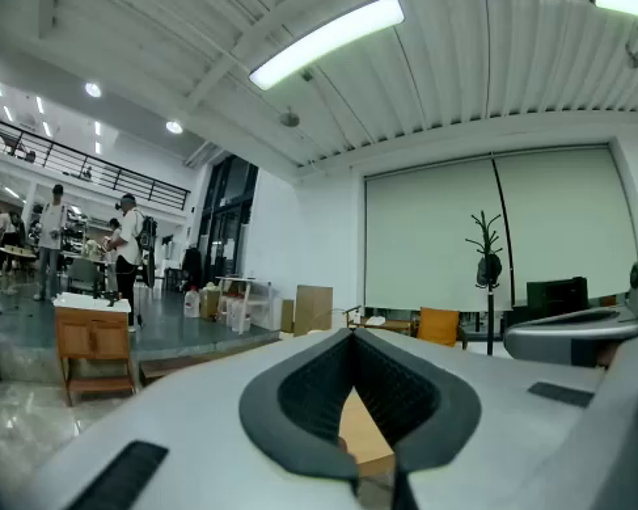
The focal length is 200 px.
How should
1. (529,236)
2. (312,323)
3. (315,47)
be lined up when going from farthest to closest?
(312,323) > (529,236) > (315,47)

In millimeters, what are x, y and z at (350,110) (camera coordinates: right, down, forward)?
(302, -1576, 1813)

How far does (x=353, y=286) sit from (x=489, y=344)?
1627 millimetres

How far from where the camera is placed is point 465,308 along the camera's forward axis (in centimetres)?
181.1

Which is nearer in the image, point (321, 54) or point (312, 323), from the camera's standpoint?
point (321, 54)

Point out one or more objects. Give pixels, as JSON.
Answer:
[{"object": "table", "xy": [366, 438]}]

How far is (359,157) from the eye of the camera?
247.7cm

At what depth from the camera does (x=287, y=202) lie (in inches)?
133.52

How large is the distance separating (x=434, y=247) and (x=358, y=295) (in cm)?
111.3

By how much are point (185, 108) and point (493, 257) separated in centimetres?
345.4

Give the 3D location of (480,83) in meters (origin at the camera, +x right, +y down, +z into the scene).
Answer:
(1.493, -1.633, 1.082)

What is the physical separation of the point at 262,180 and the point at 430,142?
10.697 ft

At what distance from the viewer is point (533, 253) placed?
1395 millimetres

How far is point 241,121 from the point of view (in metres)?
2.10

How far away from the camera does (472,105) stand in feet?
4.52

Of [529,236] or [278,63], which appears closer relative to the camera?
[278,63]

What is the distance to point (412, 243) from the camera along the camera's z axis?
7.417ft

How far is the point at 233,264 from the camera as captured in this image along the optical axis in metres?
4.64
